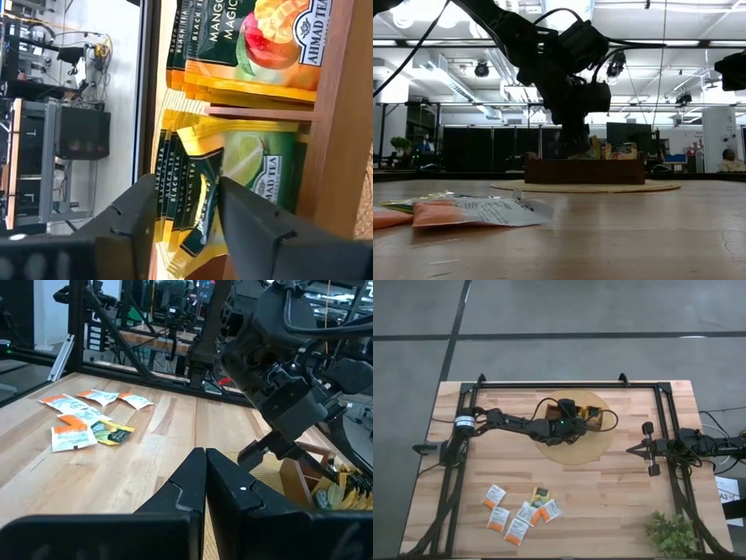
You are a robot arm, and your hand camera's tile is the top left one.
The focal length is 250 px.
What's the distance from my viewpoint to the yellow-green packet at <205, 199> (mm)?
around 106 mm
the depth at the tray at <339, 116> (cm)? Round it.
around 11 cm
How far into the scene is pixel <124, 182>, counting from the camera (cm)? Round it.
around 213 cm
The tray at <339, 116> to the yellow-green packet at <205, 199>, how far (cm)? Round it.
around 7 cm
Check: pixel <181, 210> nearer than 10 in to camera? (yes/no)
yes
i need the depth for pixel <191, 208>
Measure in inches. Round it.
around 5 in
